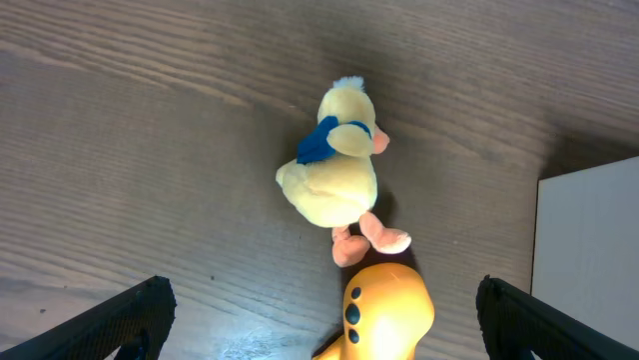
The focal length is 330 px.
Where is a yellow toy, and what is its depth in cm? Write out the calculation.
Position in the image: (389, 309)
Opposite edges: (343, 305), (417, 340)
Apparent span = √((417 - 343)² + (340 - 305)²) = 82 px
Physical span ≈ 5.6 cm
Distance = focal length × physical span / apparent span = 330 × 5.6 / 82 = 22.5 cm
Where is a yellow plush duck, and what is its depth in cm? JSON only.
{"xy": [326, 180], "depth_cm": 22.9}
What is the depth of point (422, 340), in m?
0.28
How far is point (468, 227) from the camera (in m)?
0.29
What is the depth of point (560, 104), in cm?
31.9
